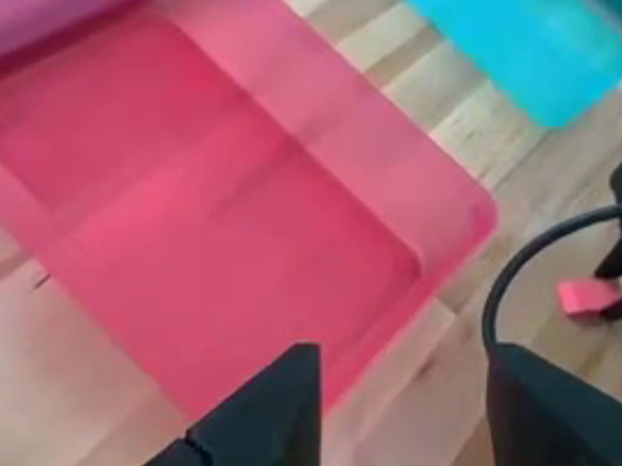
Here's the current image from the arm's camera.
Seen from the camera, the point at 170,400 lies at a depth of 13.9 inches.
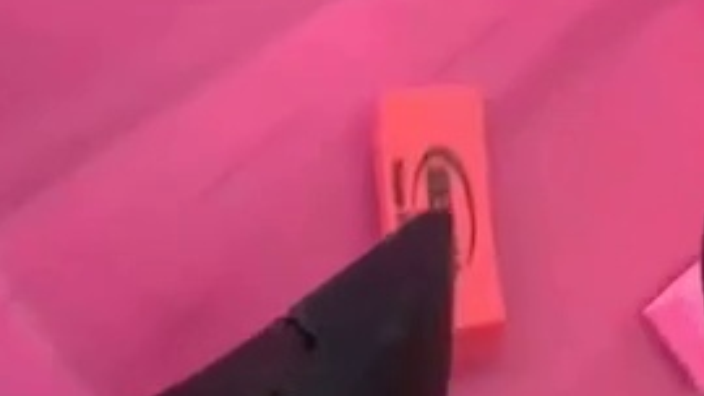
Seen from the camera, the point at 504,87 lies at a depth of 6.8 inches.
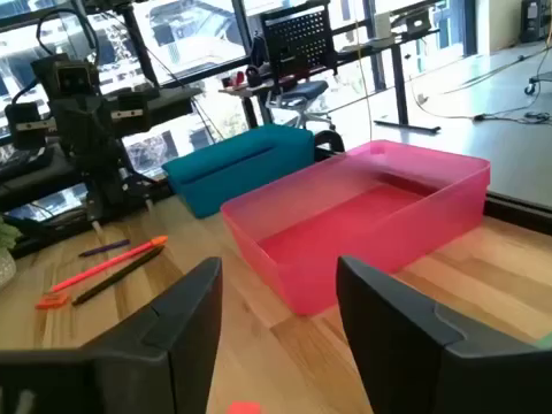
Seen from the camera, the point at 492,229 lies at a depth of 16.1 inches.
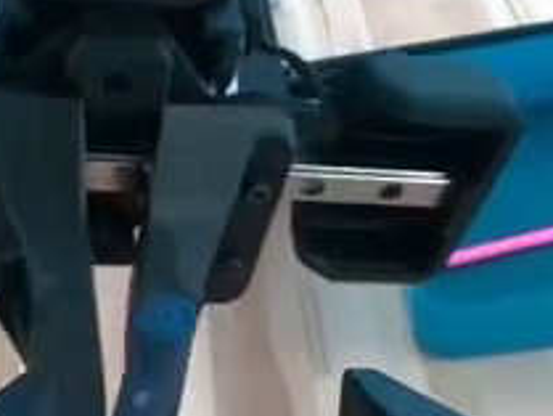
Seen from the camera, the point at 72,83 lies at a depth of 7.3 inches.
